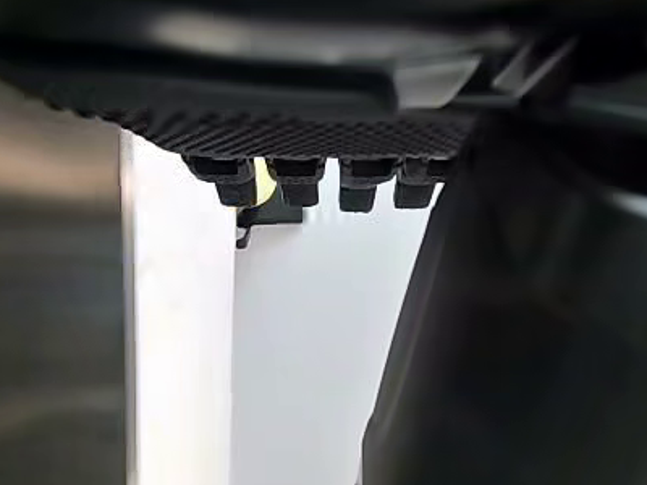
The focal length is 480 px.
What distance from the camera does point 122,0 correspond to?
0.148 ft

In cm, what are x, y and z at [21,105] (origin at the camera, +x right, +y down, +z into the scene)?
(-17.9, -8.0, 29.3)

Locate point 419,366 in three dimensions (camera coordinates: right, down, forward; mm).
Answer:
(12, 16, 61)

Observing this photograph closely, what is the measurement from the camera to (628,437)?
4.9 centimetres

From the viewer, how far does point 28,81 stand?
0.054 m

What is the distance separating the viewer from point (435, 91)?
0.052 meters

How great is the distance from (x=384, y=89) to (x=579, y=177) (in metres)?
0.022

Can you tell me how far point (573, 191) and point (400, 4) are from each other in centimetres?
2.5

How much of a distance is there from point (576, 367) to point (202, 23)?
0.165 ft

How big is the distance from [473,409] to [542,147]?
1.20 inches

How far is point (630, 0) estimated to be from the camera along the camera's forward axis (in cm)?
4.4

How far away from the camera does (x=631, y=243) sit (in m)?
0.046

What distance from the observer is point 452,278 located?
2.29 inches

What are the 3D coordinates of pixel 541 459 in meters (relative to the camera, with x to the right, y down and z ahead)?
(0.024, 0.024, 0.052)

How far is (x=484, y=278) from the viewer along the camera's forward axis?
0.055 meters

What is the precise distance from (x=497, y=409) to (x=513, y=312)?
0.038 feet

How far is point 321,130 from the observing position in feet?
0.223
